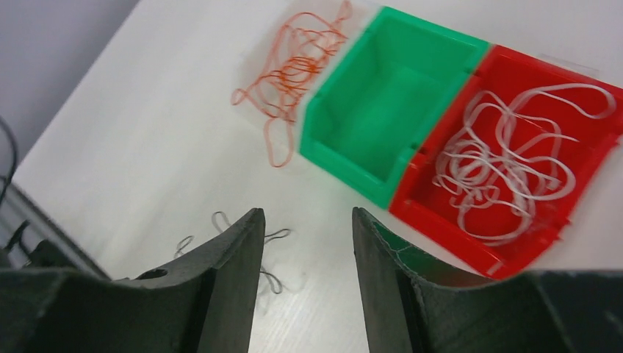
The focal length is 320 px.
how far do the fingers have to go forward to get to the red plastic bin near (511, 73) 17.5 centimeters ahead.
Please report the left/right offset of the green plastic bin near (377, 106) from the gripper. Just about 8.4 centimeters to the right.
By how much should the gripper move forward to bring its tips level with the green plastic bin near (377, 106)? Close to 23.3 centimeters.
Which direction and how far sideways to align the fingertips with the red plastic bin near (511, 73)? Approximately 18.7 centimeters to the right.
